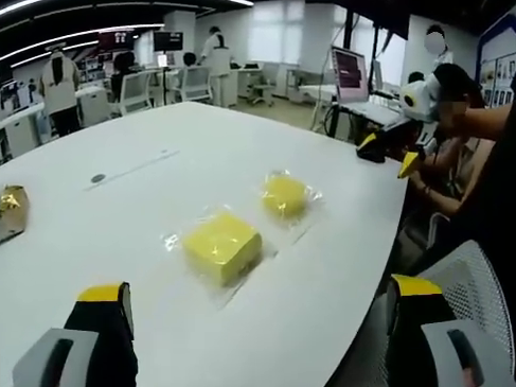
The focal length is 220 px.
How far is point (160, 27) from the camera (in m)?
5.204
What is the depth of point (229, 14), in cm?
489.5
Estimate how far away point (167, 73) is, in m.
3.329
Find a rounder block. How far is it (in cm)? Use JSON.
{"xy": [285, 193], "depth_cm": 39.0}
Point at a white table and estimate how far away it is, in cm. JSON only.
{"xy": [128, 200], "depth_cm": 39.6}
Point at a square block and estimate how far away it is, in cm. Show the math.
Location: (221, 245)
Edge pixels: (201, 224), (245, 270)
Size in pixels = √((245 − 201)² + (270 − 224)²) = 64 px
Physical size ≈ 8.7 cm
Distance = focal length × physical size ÷ size in pixels = 220 × 8.7 ÷ 64 = 29.9 cm
